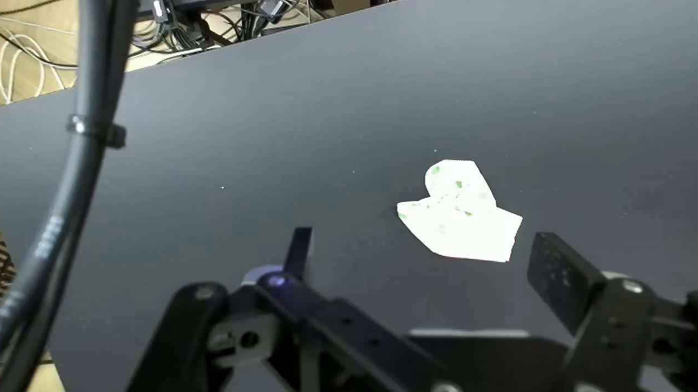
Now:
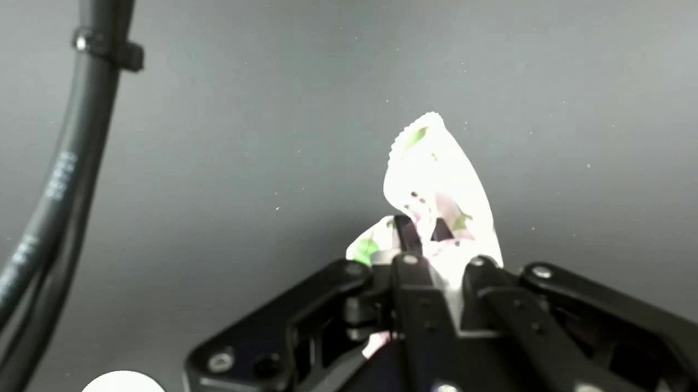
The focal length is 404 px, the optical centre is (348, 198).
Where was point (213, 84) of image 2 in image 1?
[303, 106]
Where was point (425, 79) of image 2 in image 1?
[427, 79]
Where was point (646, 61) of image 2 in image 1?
[561, 41]
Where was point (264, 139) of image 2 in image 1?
[338, 133]
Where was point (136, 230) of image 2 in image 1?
[275, 198]
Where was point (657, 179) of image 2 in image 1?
[577, 112]
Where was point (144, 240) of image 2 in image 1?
[281, 203]
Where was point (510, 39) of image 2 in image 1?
[475, 44]
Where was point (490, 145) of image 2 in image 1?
[473, 111]
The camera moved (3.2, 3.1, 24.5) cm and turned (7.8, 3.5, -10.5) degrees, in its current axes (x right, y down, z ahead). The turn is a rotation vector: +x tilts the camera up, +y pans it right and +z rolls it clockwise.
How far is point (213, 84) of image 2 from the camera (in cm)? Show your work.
Match in image 1: (303, 106)
Lens distortion: small
Corrected for the turn = (303, 106) rotated by (-7.8, -3.5, 10.5) degrees = (292, 153)
Disparity in x = 292 - 213 = 79 px
Pixels from centre = 292 - 348 = -56 px
Depth = (focal length * move right - pixels from centre * move ahead) / disparity = (404 * 3.2 - (-56) * 24.5) / 79 = (1292.8 - (-1372)) / 79 = 2664.8 / 79 = 33.7 cm
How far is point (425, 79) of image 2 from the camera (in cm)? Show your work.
Match in image 1: (427, 79)
Lens distortion: small
Corrected for the turn = (427, 79) rotated by (-7.8, -3.5, 10.5) degrees = (415, 151)
Disparity in y = 151 - 79 = 72 px
Pixels from centre = 151 - 198 = -47 px
Depth = (focal length * move down - pixels from centre * move ahead) / disparity = (404 * 3.1 - (-47) * 24.5) / 72 = (1252.4 - (-1151.5)) / 72 = 2403.9 / 72 = 33.4 cm
